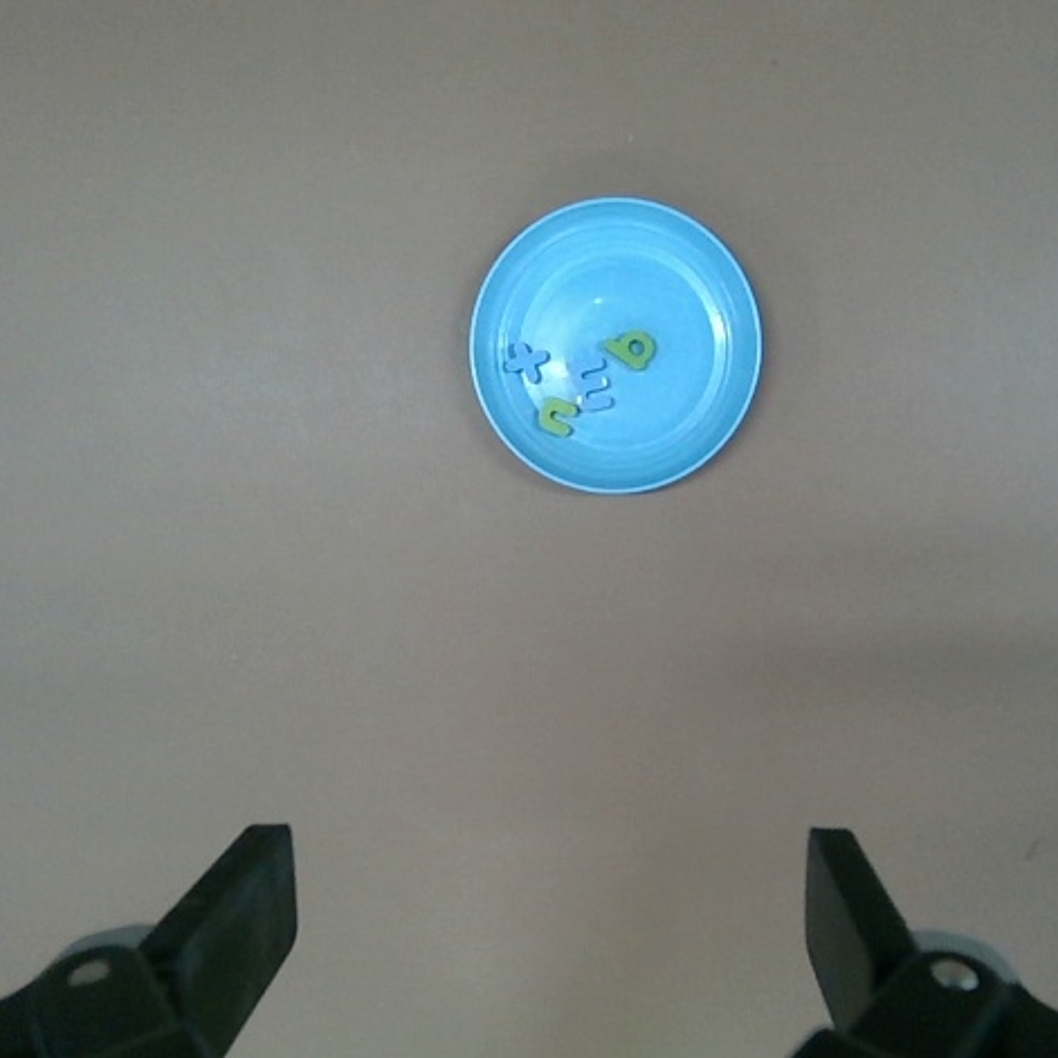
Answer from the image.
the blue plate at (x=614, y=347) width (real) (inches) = 7.9
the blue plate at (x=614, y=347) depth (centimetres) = 61.2
